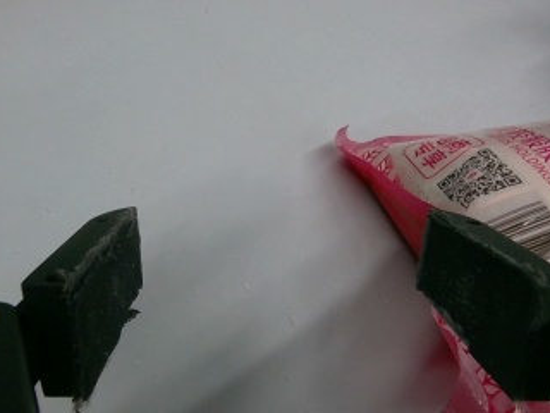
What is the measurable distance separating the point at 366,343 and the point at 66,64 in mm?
246

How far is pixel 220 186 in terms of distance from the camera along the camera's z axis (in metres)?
0.192

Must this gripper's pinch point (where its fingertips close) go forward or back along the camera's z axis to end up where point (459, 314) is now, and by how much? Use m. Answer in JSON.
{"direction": "back", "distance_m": 0.032}

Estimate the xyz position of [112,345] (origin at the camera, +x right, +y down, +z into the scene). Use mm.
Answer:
(-35, 30, 78)

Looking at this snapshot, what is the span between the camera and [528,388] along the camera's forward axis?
0.069 m

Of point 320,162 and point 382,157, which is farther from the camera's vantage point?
point 320,162

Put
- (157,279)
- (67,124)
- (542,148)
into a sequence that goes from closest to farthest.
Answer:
(542,148) < (157,279) < (67,124)

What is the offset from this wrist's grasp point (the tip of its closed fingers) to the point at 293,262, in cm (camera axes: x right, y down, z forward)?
(0.7, 1.8, 5.8)

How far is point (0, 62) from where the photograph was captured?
0.231m

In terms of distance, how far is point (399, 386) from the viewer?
147 millimetres

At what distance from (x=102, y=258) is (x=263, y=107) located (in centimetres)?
17.6

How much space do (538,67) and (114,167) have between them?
30.8cm

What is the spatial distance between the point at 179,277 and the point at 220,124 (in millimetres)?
99

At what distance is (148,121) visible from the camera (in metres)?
0.214

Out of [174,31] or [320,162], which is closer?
[320,162]

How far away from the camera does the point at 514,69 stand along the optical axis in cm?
28.6

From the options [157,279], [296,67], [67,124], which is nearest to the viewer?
[157,279]

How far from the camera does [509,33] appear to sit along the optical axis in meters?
0.318

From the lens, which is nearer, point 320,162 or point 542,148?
point 542,148

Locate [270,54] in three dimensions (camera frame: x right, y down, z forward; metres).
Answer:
(-0.003, -0.109, 0.266)

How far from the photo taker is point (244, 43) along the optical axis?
0.271 m

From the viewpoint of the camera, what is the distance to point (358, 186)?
0.665 feet

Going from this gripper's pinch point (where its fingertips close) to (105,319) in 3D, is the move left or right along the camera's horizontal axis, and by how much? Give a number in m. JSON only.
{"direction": "left", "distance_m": 0.036}

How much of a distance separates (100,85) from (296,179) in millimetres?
140

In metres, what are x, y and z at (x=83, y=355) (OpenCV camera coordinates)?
(-0.035, 0.028, 0.066)

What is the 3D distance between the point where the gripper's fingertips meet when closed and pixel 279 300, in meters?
0.057
